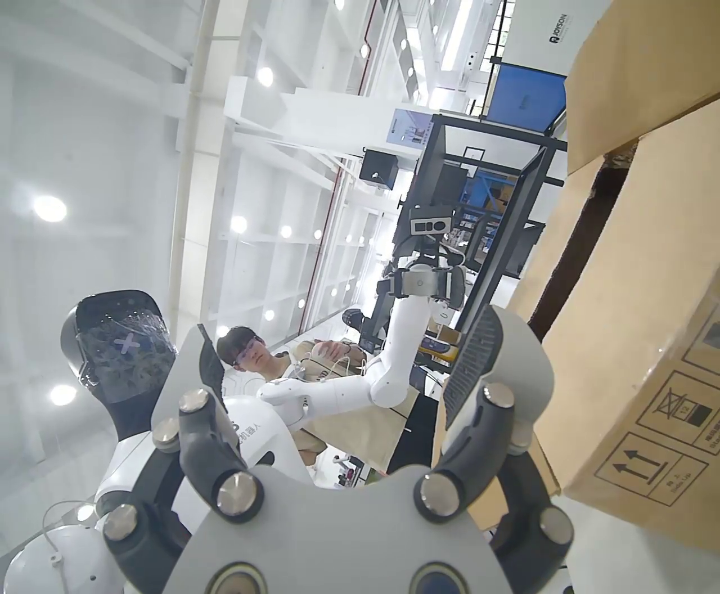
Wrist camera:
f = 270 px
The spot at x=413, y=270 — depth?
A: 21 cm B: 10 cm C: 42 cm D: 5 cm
C
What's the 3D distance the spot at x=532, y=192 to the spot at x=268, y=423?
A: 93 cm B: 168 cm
A
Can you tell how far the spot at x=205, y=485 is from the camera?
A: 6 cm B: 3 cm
A
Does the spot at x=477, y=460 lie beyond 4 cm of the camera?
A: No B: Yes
B
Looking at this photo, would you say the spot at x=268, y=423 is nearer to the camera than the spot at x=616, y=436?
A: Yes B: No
B
